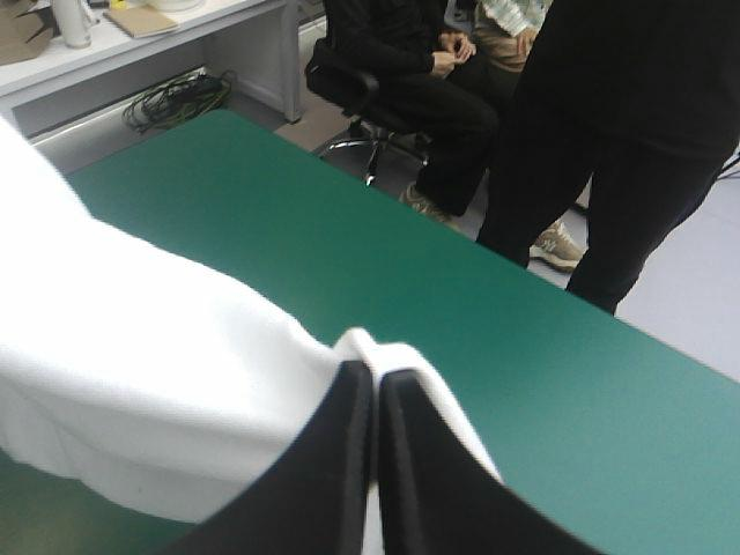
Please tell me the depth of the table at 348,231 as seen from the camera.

83 cm

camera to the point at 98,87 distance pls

237 cm

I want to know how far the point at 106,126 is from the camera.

241 cm

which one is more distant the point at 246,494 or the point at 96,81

The point at 96,81

